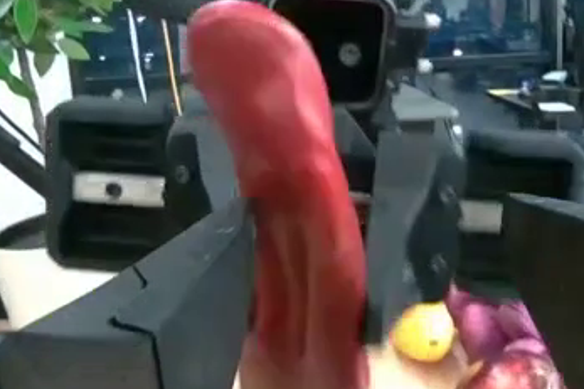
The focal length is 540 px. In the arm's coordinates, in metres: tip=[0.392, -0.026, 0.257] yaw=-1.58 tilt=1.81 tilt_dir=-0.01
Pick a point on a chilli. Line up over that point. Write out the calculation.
Chilli: at (286, 207)
Spot straight below the gripper: (385, 311)
Gap right in the image ≈ -0.019 m
Gap up in the image ≈ 0.002 m
Image right, in the arm's axes = (cos(yaw), sin(yaw)) = (cos(-1.58), sin(-1.58)) = (-0.009, -1.000)
Image up, in the arm's axes = (-sin(yaw), cos(yaw)) = (1.000, -0.009)
Move = gap right * image right + gap up * image up = -0.019 * (-0.009, -1.000) + 0.002 * (1.000, -0.009) = (0.002, 0.019) m
New position = tip + move = (0.392, -0.026) + (0.002, 0.019) = (0.394, -0.007) m
Length of the move = sqrt(0.002^2 + 0.019^2) = 0.019 m
Lined up to begin with (within 0.02 m)? 0.019 < 0.02, so yes
